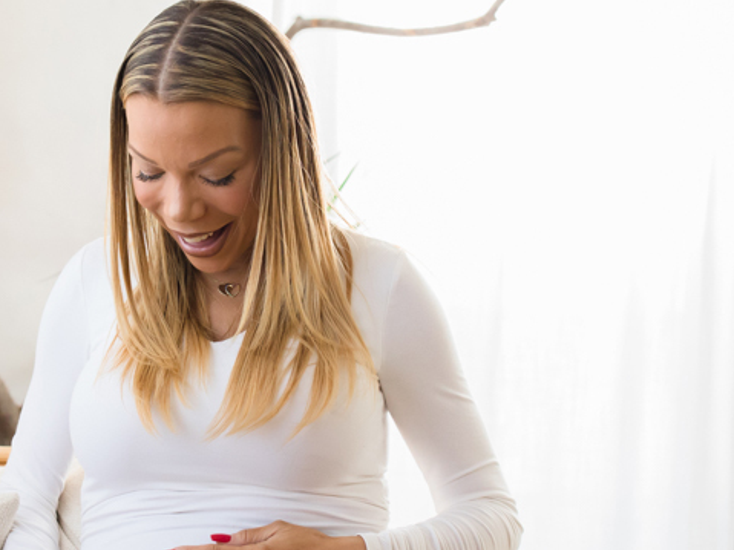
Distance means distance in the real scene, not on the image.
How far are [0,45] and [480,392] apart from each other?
1.24 m

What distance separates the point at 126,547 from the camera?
4.03 ft

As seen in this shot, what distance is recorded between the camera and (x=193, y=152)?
1.21 m

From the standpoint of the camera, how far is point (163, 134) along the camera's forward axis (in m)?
1.21

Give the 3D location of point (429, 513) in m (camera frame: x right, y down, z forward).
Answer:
(0.12, 0.48, 2.36)

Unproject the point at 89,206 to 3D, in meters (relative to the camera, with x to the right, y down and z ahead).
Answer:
(-0.59, -0.15, 2.34)

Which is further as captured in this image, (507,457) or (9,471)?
(507,457)

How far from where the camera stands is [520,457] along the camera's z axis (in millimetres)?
2434

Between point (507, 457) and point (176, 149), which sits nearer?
point (176, 149)

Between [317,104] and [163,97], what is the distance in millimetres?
1167

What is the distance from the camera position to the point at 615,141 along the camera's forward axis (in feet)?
8.10

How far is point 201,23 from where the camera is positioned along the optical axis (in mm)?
1257

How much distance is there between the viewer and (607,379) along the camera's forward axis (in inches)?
96.8

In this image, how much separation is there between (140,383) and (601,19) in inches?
62.3

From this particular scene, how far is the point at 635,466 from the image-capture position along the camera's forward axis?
2.46 meters

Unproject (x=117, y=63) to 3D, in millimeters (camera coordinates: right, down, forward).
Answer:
(-531, -452, 2356)

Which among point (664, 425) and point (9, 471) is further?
point (664, 425)

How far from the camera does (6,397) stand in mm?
2113

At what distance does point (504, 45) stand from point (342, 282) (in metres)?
1.28

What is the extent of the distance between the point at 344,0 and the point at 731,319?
1046 mm

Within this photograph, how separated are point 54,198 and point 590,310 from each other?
45.3 inches
